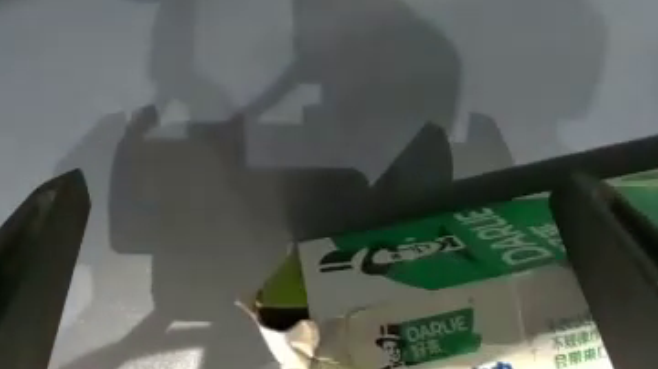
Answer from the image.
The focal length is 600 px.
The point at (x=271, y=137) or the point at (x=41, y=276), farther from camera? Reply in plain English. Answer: The point at (x=271, y=137) lies farther out.
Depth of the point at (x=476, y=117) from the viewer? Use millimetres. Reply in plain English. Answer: The point at (x=476, y=117) sits about 182mm away.
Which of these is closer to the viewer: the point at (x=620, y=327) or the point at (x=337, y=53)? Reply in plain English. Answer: The point at (x=620, y=327), it seems.
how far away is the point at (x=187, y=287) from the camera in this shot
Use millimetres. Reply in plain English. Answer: 175mm, roughly.
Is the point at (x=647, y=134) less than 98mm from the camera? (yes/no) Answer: no
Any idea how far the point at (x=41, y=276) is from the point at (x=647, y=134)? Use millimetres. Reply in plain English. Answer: Roughly 170mm.
